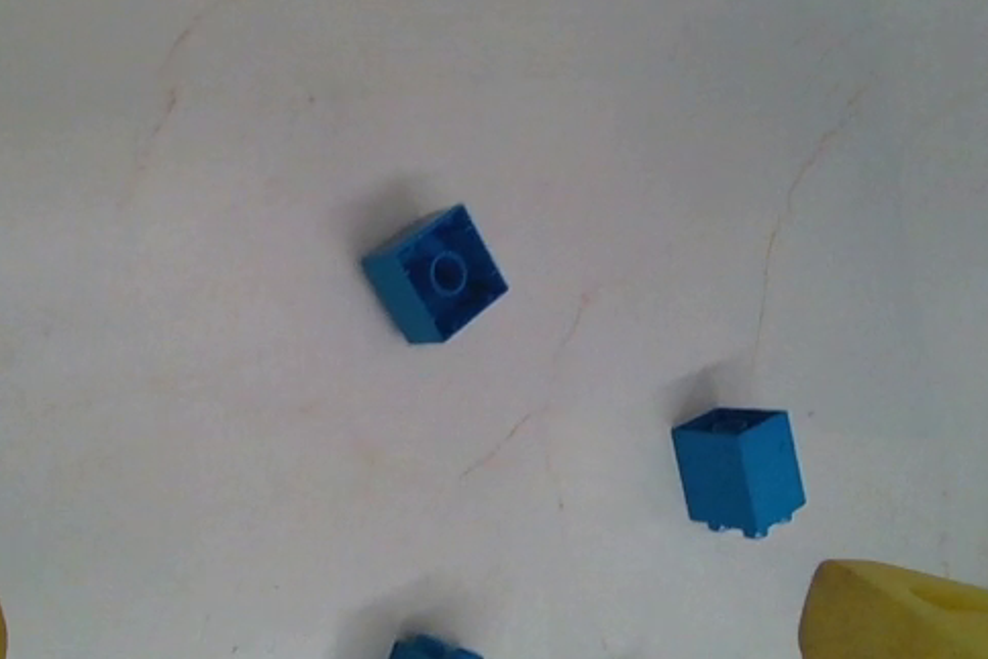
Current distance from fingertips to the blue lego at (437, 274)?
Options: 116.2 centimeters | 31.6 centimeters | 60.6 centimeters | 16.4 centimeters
16.4 centimeters
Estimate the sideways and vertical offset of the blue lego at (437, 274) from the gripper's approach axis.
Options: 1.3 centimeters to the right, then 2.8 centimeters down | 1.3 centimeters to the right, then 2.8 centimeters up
1.3 centimeters to the right, then 2.8 centimeters down
